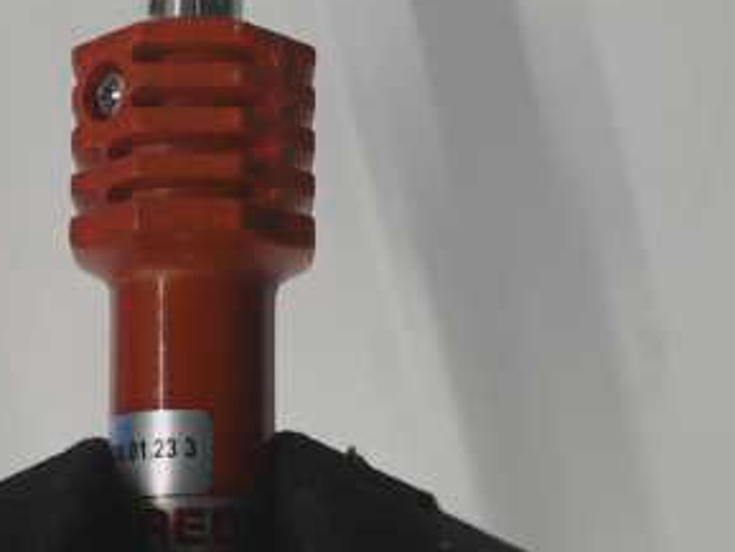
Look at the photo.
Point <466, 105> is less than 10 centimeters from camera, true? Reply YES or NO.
NO
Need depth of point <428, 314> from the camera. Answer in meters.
Somewhere near 0.22 meters.
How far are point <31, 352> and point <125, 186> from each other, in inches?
Roughly 3 inches.
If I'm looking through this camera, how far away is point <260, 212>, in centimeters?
Depth: 16 centimeters.
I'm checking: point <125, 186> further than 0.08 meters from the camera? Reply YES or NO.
YES
